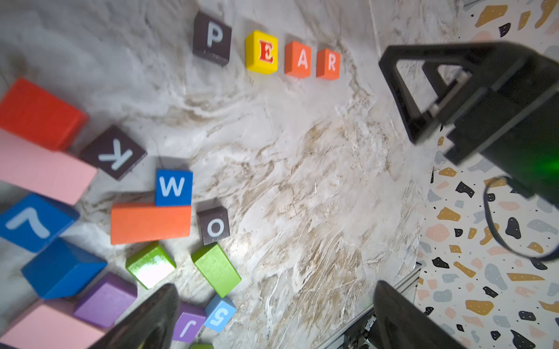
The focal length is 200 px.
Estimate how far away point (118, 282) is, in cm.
16.9
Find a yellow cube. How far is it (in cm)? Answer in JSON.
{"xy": [261, 42], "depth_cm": 19.3}
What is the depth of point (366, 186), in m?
0.382
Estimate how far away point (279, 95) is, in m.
0.238
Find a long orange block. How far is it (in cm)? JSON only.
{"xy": [140, 222], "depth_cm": 16.6}
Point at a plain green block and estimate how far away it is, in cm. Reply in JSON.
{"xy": [210, 259], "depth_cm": 20.8}
